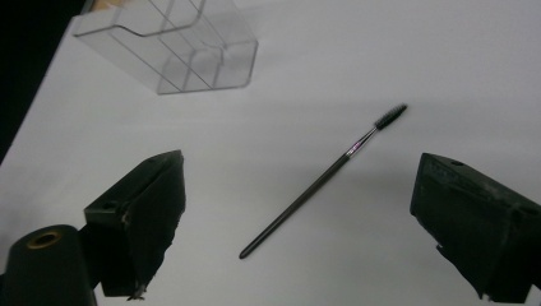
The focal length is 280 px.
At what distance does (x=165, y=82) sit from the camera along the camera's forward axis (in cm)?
29.4

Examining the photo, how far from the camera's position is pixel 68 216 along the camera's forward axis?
31.7 centimetres

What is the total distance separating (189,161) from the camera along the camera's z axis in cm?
27.3

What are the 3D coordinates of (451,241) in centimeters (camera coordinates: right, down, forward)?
(5.1, 2.5, 7.8)

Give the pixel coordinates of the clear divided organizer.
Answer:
[174,43]

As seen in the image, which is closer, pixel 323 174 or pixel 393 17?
pixel 323 174

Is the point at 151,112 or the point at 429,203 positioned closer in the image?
the point at 429,203

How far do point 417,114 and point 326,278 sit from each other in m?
0.135

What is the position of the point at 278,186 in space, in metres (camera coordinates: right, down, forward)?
(0.007, 0.028, 0.226)

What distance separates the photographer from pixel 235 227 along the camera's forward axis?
22.9cm

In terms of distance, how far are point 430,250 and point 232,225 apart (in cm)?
14.4

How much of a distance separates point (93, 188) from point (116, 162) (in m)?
0.040

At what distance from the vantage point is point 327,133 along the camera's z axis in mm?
226

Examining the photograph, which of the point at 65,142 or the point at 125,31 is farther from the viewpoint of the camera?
the point at 65,142

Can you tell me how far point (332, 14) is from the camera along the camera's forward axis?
0.871 ft

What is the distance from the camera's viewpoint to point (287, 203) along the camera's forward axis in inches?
8.61

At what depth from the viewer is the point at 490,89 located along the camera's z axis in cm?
18.9

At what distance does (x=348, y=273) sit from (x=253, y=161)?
4.57 inches
